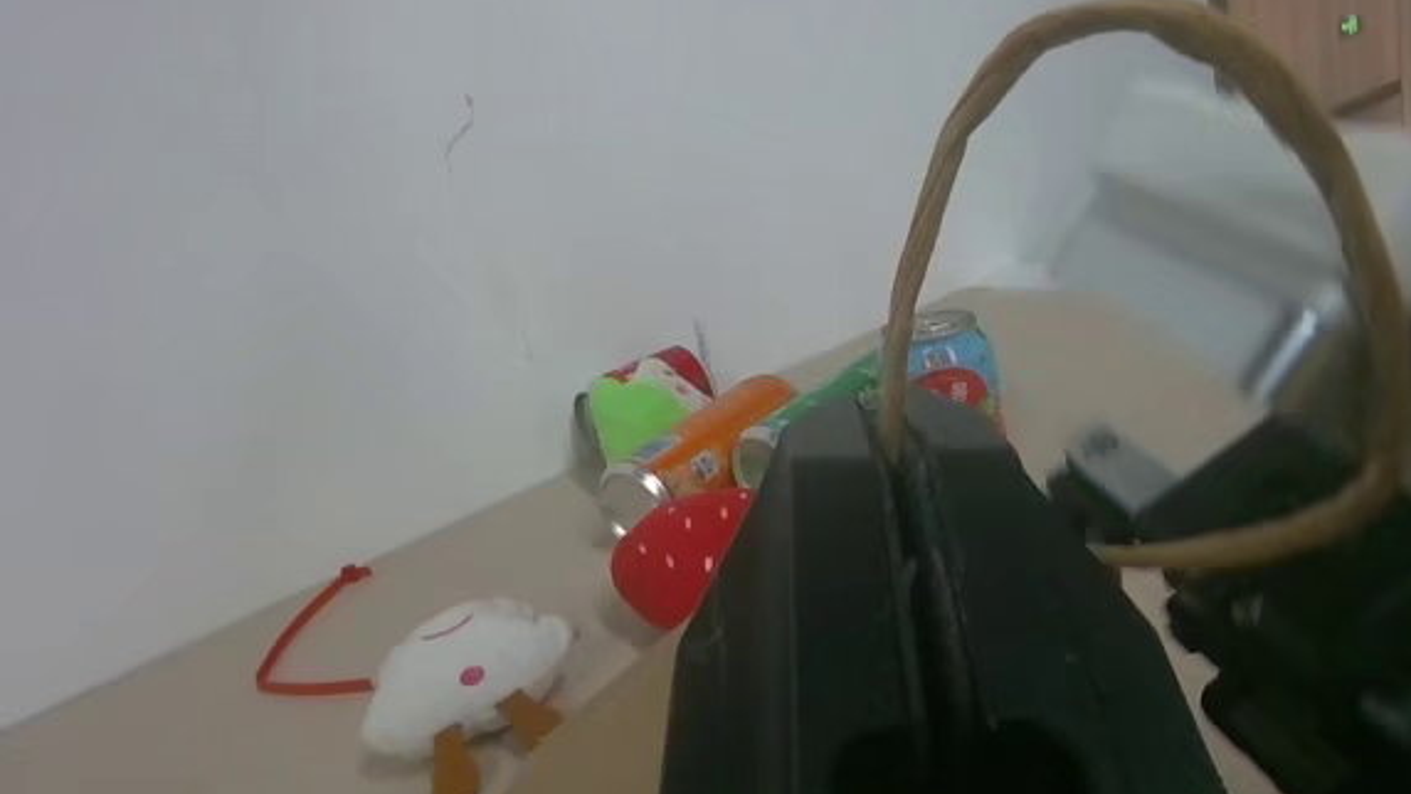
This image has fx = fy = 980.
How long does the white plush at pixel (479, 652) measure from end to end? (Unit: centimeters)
I'd say 9.0 cm.
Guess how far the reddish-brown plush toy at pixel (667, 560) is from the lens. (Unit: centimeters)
The camera is 44.4 cm from the reddish-brown plush toy at pixel (667, 560).
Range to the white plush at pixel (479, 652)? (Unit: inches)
Roughly 16.2 in.
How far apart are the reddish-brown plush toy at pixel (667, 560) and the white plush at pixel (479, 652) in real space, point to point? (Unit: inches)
Close to 3.5 in.
